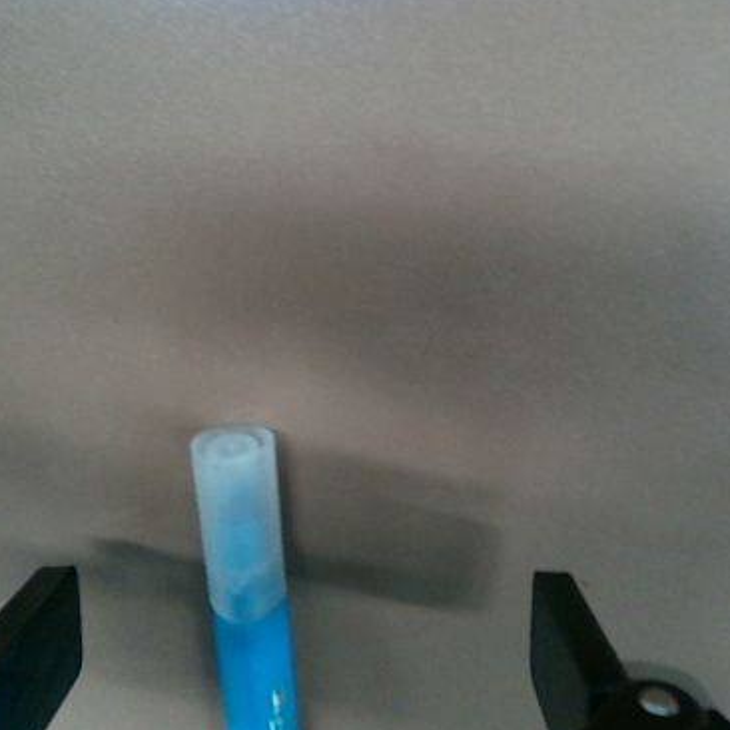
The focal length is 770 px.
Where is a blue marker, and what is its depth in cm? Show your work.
Location: (234, 461)
Edge pixels: (213, 611), (287, 604)
Apparent size = √((287 - 213)² + (611 - 604)²) = 74 px
Real size ≈ 1.5 cm
Distance from the camera = focal length · real size / apparent size = 770 · 1.5 / 74 = 15.6 cm
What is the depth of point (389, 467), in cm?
15.4
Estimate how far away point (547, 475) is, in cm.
15.5
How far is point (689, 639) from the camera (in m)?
0.167
